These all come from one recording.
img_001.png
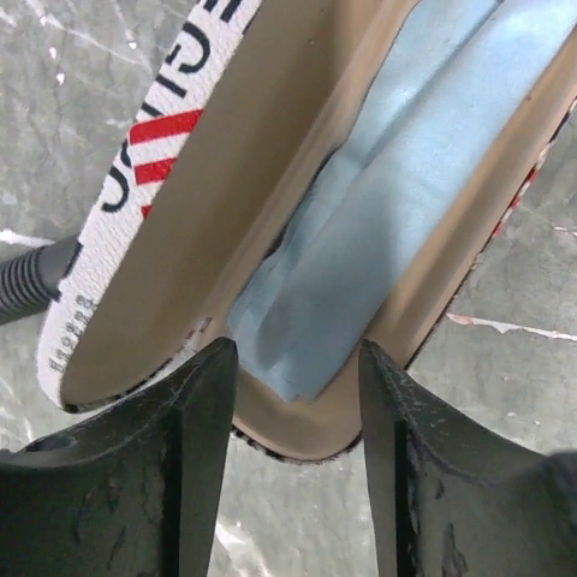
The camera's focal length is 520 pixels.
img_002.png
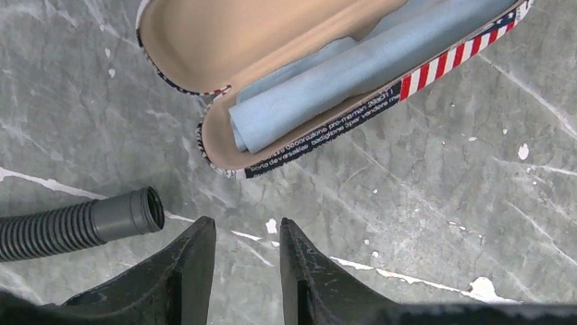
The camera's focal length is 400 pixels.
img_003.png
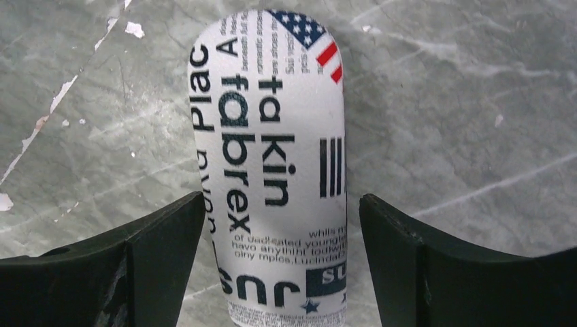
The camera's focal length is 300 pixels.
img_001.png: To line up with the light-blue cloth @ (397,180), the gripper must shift right.
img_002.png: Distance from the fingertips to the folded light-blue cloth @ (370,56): 3.7 inches.
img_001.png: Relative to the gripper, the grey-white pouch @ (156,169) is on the left.
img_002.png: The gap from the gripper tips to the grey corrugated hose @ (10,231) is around 5.6 inches.
